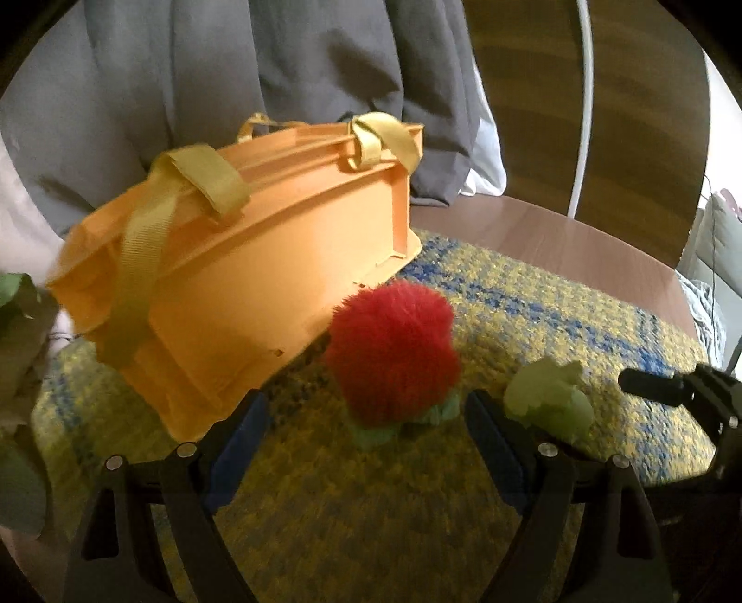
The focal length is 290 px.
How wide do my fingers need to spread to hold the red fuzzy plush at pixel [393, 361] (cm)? Around 6.3 centimetres, I'd say.
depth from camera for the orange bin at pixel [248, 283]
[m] The orange bin at pixel [248, 283] sits about 0.157 metres away.
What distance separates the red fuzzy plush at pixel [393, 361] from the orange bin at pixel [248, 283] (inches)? ~3.7 inches
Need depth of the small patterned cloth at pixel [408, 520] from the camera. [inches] It's 4.8 inches away.
